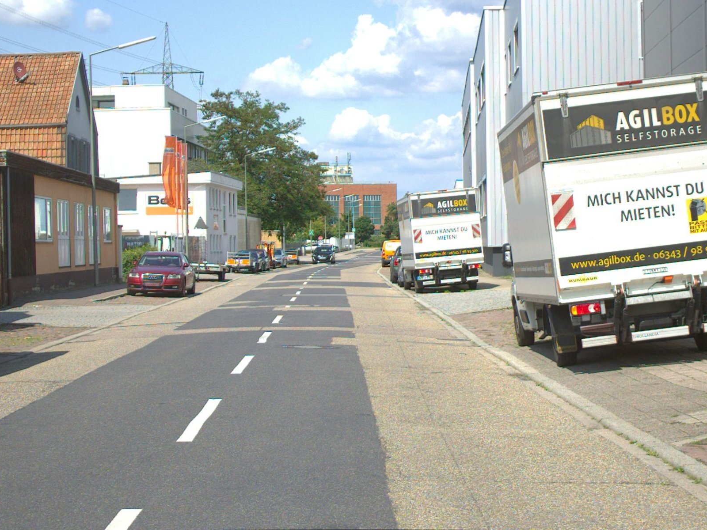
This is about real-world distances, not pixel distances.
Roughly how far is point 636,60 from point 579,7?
8.40ft

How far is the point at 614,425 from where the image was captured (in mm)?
13191

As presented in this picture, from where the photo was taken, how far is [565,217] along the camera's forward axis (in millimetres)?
17400

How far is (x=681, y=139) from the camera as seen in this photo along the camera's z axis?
17.4 metres

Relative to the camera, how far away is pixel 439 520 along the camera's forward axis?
27.5 ft

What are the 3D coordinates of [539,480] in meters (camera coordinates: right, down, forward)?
(1.21, 1.40, 9.88)

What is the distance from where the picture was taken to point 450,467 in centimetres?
1037

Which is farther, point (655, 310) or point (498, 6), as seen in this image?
point (498, 6)

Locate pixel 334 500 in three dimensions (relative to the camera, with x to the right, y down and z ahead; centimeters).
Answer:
(-11, 140, 904)

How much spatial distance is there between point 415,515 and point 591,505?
3.77 ft

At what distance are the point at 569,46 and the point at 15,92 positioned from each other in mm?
28133

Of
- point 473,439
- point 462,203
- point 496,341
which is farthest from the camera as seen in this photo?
point 462,203

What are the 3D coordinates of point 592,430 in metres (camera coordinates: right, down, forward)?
(2.06, 1.42, 13.07)

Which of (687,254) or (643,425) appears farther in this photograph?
(687,254)

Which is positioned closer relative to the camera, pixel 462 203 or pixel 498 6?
pixel 462 203

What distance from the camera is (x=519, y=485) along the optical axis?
976 centimetres

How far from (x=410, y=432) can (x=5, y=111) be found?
56.4 meters

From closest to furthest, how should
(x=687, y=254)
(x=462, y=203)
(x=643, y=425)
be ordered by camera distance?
(x=643, y=425), (x=687, y=254), (x=462, y=203)

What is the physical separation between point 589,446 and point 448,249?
36.9 m

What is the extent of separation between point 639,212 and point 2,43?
56.8 meters

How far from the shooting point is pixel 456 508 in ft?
29.0

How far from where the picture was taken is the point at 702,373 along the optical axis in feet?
55.1

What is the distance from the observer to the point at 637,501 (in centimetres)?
918
